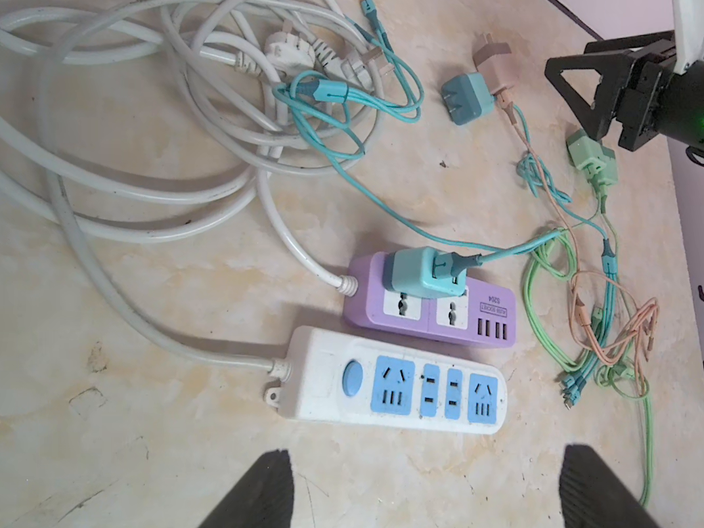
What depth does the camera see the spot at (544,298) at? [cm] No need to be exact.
about 46 centimeters

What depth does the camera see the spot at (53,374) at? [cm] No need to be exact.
about 25 centimeters

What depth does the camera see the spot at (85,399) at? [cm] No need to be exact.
about 25 centimeters

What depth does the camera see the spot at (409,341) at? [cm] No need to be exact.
about 36 centimeters

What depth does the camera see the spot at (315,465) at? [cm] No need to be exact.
about 31 centimeters

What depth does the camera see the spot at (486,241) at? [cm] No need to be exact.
about 42 centimeters

